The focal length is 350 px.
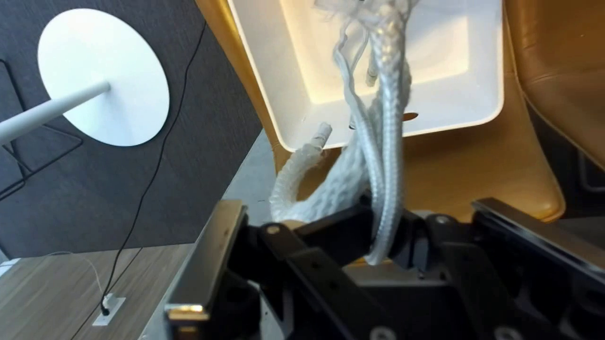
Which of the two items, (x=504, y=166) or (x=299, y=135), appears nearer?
(x=504, y=166)

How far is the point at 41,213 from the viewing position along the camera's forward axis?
1989 mm

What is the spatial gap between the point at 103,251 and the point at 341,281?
2289mm

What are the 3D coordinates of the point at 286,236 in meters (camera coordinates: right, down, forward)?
(-0.005, 0.022, 0.118)

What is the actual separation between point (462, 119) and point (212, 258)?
41.9 centimetres

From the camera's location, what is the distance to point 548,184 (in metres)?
0.394

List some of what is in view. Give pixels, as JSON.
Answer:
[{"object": "thin cord", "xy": [392, 179]}]

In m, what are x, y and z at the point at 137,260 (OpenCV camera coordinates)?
(-0.875, 0.480, 1.843)

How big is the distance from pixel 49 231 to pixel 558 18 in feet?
8.171

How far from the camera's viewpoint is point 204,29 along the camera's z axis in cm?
132.3

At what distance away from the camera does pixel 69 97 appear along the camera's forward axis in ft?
4.536

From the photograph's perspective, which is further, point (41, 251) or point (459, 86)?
point (41, 251)

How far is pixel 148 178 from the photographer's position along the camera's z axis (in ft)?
5.647

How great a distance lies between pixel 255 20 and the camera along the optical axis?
1.548 feet

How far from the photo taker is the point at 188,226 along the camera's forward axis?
1.826m

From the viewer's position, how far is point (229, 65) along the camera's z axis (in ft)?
4.513

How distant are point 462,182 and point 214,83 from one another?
3.903ft

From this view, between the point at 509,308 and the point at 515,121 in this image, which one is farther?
the point at 515,121
